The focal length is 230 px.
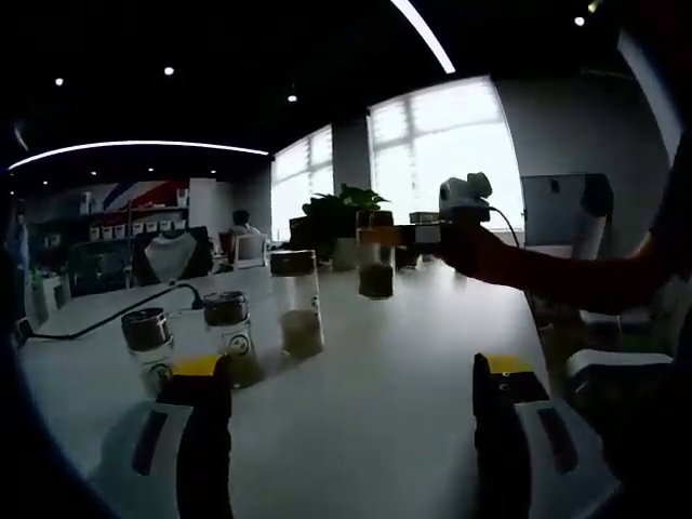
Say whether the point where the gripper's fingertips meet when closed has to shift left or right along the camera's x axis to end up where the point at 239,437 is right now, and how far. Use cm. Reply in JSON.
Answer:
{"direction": "left", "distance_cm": 7.9}

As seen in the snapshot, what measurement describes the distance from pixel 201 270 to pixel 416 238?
1041 mm

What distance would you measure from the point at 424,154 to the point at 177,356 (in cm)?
264.9

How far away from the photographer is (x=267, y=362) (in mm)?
226

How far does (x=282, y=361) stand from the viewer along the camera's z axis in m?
0.23

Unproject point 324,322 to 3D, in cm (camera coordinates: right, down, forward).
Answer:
(-4.7, 10.2, 35.5)

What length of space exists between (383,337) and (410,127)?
2708mm

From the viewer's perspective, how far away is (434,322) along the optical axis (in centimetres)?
32.2

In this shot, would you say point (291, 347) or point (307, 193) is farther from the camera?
point (307, 193)

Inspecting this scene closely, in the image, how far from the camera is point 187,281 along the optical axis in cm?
78.7

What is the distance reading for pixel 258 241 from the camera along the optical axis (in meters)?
2.49

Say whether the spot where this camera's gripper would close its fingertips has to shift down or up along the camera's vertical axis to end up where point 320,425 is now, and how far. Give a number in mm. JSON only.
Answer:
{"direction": "down", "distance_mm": 71}

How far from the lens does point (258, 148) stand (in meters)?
3.63

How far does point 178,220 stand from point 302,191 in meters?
2.75

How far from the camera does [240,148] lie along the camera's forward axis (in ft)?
10.60

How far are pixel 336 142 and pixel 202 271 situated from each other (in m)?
2.71

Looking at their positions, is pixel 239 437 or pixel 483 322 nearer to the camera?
pixel 239 437

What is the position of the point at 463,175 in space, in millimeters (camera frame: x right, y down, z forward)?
(1129, -864, 2047)

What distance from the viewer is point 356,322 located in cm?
34.8

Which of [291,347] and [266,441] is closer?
[266,441]

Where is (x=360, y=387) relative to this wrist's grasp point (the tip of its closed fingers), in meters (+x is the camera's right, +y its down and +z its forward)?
(0.008, 0.065, 0.057)

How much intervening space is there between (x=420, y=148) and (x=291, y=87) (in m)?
1.76

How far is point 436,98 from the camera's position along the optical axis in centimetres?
204.9

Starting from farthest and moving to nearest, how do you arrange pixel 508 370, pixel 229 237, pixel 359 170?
pixel 359 170
pixel 229 237
pixel 508 370

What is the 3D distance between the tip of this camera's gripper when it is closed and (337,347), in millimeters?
154

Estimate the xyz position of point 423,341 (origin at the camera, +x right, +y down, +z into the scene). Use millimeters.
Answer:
(88, 103, 266)

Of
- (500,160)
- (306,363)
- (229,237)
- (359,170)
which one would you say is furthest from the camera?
(359,170)
